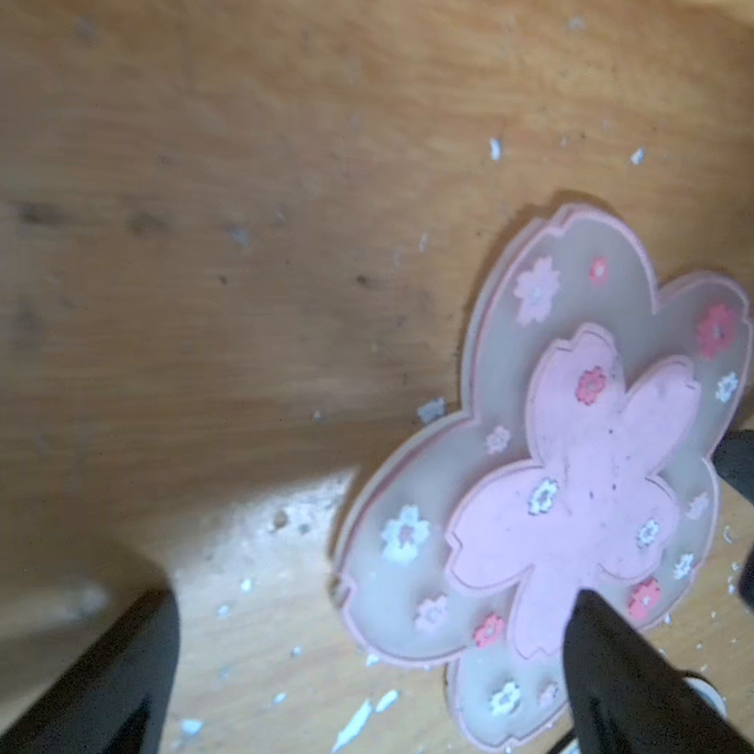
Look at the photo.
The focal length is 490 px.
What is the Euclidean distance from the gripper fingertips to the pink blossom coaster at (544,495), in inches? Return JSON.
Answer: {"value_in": 2.7}
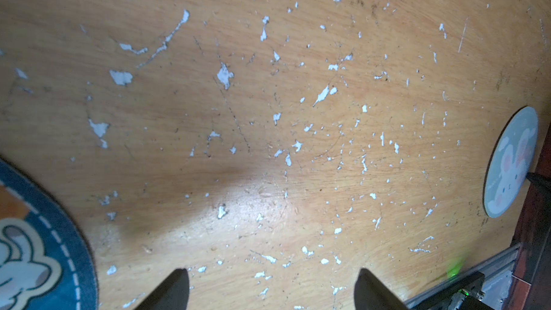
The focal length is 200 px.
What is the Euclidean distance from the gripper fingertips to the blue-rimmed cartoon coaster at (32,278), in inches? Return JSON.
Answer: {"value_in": 4.3}
